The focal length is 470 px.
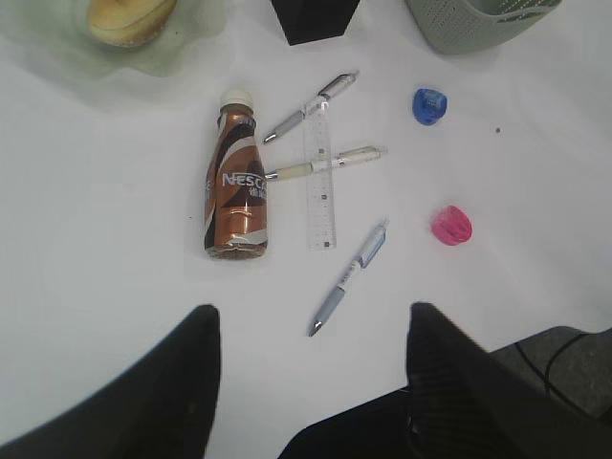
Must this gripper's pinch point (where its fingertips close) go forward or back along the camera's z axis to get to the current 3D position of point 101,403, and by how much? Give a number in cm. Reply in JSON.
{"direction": "back", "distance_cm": 4.5}

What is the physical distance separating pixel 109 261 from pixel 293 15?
1.021ft

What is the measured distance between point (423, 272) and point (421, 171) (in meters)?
0.115

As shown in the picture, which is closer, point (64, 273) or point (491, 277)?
point (64, 273)

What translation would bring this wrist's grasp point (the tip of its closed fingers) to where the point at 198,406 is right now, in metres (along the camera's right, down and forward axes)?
(-0.025, 0.009, -0.021)

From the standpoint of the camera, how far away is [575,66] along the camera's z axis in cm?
63.7

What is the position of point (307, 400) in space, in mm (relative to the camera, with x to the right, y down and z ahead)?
(0, 171, 435)

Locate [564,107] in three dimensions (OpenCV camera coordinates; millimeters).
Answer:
(332, -138, 612)

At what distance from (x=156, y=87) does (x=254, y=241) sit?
20.2 cm

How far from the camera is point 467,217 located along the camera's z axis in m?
0.512

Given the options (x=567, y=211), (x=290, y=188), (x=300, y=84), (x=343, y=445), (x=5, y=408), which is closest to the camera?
(x=5, y=408)

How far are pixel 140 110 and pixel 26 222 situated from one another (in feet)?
0.484

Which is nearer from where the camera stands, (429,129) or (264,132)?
(264,132)

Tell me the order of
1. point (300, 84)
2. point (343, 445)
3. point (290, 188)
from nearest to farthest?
1. point (343, 445)
2. point (290, 188)
3. point (300, 84)

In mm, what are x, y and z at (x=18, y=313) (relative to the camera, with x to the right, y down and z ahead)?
(-241, 83, 397)

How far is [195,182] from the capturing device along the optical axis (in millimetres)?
466

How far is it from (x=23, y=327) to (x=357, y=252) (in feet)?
1.008

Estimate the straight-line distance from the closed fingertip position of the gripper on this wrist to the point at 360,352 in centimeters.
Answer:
35.8

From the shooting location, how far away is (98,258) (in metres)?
0.425

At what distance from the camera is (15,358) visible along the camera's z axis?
0.388m

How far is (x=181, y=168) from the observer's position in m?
0.466

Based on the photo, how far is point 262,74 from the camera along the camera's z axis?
0.519 m

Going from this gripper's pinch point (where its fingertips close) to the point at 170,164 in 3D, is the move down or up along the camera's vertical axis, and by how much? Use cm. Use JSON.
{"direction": "up", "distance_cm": 8.0}

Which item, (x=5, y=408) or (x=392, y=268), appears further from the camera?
(x=392, y=268)

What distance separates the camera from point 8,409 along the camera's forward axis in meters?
0.377

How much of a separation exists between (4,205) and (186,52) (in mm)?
231

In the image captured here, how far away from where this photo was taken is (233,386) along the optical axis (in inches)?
16.64
